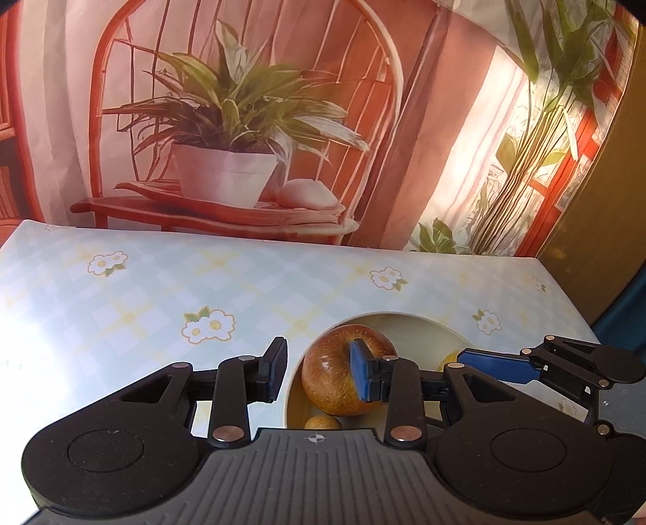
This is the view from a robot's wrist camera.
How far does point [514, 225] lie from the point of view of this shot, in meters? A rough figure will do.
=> About 0.52 m from the camera.
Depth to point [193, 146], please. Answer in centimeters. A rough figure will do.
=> Approximately 34 cm.
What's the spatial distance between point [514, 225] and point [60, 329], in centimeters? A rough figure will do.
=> About 73 cm, straight-line.
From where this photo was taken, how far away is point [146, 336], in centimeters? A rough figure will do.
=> Roughly 22 cm.
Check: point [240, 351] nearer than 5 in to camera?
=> Nope.
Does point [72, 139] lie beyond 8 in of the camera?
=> Yep.
